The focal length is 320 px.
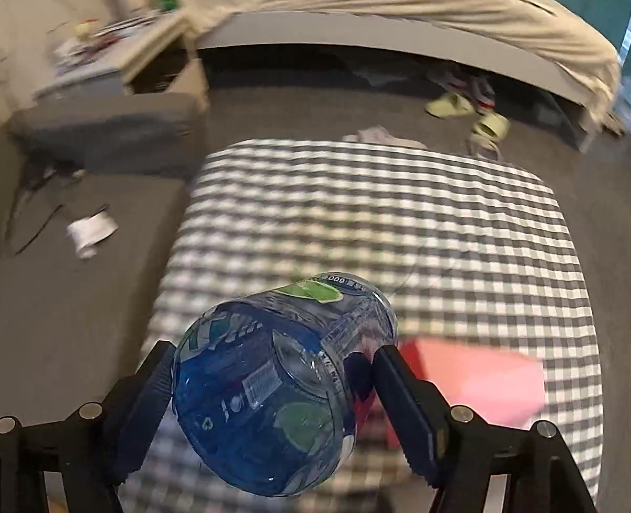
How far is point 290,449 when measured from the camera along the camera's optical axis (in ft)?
0.273

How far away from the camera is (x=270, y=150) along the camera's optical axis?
316 mm

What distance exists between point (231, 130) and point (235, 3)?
50.6 cm

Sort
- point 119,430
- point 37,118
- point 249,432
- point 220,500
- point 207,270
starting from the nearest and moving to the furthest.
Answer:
point 119,430
point 249,432
point 220,500
point 207,270
point 37,118

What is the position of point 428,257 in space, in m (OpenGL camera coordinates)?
(0.093, 0.000, -0.253)

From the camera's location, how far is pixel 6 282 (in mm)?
442

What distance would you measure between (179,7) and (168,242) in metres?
0.886

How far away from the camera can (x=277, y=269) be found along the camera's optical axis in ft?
0.802

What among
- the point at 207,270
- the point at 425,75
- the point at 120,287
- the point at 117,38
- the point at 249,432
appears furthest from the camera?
the point at 425,75

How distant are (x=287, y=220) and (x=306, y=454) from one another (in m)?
0.208

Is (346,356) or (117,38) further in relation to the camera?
(117,38)

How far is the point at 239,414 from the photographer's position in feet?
0.280

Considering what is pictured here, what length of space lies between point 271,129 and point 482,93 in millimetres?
934

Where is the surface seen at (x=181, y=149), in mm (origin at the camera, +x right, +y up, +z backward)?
(-245, 201, -541)

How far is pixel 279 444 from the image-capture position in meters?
0.083

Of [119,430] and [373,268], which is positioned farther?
[373,268]

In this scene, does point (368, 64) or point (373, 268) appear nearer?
point (373, 268)

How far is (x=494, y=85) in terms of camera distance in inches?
49.77

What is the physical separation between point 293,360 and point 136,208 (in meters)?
0.568

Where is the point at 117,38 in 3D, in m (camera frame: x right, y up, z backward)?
(-0.573, 0.673, -0.673)

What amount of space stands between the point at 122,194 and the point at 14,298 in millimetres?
319

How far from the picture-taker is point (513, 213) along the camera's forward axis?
0.280 metres

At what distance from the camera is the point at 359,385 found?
0.096 m
